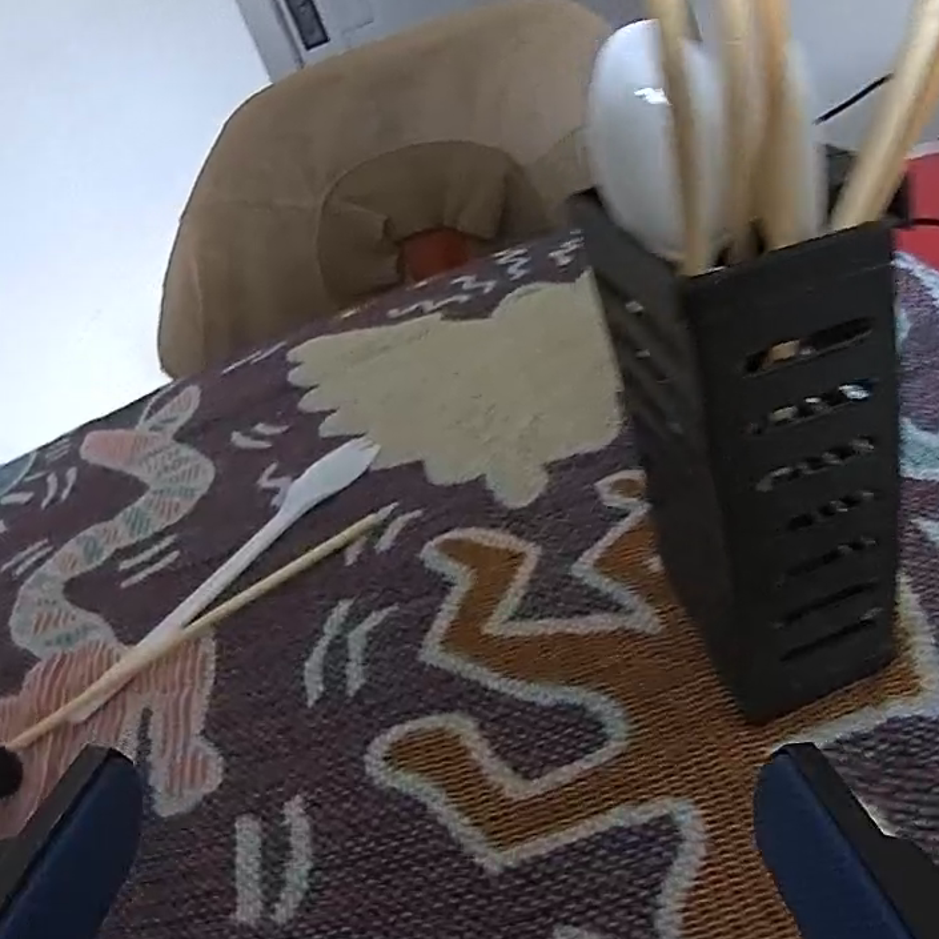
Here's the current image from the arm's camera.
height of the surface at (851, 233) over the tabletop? roughly 0.119 m
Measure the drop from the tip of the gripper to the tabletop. roughly 0.074 m
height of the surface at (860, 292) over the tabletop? roughly 0.107 m
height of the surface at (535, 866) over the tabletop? roughly 0.000 m
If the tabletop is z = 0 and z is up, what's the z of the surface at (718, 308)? roughly 0.113 m
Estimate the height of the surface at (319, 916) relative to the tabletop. roughly 0.000 m
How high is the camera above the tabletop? roughly 0.177 m
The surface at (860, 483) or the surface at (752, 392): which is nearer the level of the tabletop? the surface at (860, 483)
